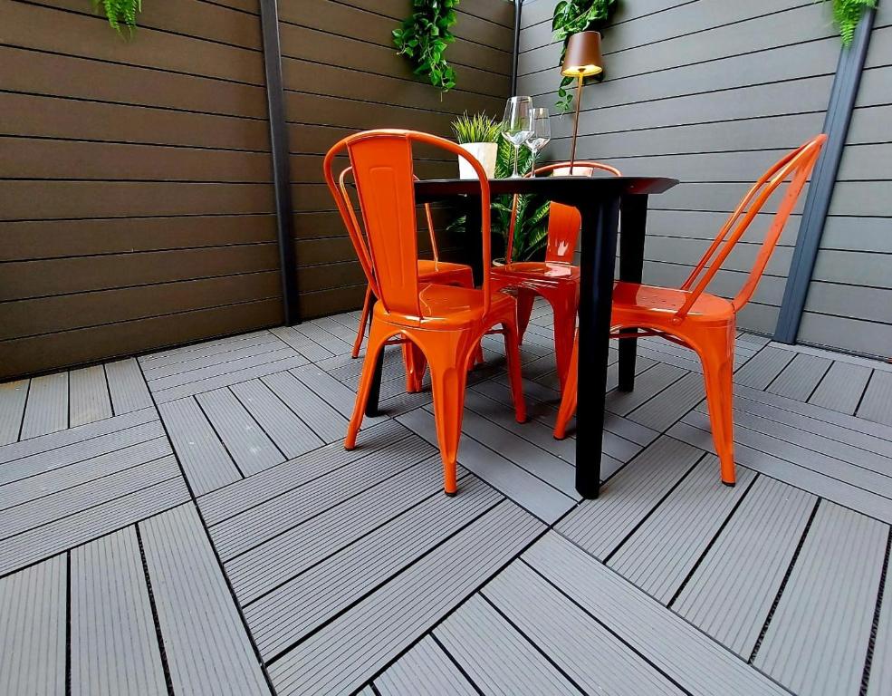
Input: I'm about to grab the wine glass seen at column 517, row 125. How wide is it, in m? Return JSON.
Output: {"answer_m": 0.07}
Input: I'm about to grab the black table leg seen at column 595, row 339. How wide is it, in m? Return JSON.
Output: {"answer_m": 0.06}
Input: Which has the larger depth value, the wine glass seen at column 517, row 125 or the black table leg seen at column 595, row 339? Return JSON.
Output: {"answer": "wine glass"}
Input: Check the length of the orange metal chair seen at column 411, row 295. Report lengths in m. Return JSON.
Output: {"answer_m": 0.85}
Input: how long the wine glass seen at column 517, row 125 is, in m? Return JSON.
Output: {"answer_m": 0.22}
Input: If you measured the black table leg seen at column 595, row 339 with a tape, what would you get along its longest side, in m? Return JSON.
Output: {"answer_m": 0.65}
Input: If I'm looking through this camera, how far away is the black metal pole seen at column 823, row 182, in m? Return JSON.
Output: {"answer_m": 2.06}
